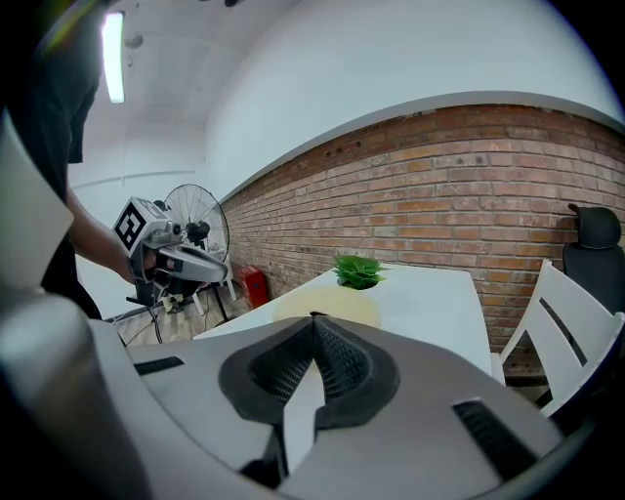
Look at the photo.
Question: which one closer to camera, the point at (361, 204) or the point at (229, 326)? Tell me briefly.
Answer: the point at (229, 326)

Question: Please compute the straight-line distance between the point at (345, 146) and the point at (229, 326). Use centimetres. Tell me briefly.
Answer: Straight line: 96.0 cm.

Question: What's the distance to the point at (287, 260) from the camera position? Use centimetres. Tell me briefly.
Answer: Around 129.4 cm.

